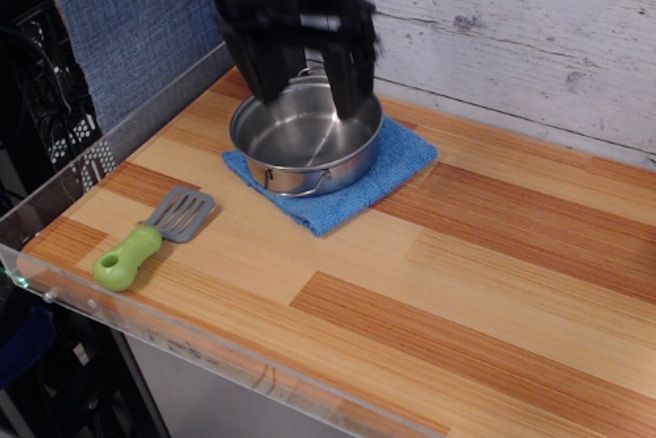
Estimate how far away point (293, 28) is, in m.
0.42
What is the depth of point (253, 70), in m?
0.44
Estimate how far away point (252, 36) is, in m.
0.43
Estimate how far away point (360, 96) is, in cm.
43.9
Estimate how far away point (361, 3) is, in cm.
39.4
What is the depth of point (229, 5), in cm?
43.3
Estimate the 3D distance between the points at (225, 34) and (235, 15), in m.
0.01
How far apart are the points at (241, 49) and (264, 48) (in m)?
0.02
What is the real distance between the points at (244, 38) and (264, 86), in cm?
3.3
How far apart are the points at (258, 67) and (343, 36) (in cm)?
6.9
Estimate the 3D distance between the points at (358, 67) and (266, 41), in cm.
5.8
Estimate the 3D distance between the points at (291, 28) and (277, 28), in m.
0.008
